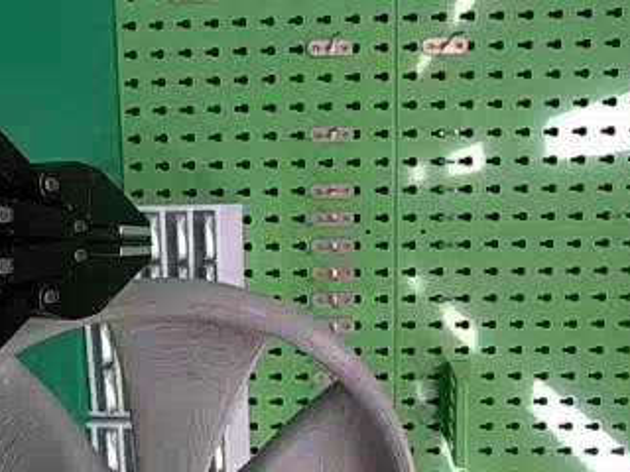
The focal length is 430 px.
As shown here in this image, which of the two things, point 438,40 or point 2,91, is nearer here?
point 2,91

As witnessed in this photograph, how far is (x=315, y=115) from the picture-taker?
2.491 ft

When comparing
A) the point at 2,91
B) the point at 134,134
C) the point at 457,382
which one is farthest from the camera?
the point at 134,134

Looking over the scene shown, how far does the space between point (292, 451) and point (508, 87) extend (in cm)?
71.8

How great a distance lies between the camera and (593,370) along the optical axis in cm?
77.6

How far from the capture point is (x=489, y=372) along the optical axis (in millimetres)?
800

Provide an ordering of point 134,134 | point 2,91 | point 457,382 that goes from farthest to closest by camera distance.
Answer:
point 134,134 → point 457,382 → point 2,91

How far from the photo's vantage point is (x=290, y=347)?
0.800m

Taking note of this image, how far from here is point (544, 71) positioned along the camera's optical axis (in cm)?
73.4

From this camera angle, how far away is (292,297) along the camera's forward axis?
31.14 inches

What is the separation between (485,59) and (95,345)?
0.799 m

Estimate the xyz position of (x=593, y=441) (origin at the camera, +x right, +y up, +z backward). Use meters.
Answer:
(0.527, -0.390, -0.788)

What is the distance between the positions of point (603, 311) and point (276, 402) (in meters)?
0.635

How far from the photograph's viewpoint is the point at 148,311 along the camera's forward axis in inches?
8.28

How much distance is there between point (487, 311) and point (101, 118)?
2.480 ft

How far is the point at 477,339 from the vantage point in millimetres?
782

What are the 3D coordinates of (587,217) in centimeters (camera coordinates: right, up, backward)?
(49.0, 3.3, -75.3)

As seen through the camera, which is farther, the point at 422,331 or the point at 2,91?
the point at 422,331

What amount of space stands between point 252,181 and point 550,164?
1.779ft

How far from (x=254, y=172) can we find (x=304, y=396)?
1.419 ft

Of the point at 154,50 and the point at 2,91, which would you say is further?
the point at 154,50

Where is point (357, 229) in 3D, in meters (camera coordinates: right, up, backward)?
(0.077, 0.012, -0.774)

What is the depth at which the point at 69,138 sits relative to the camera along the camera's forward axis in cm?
62.8
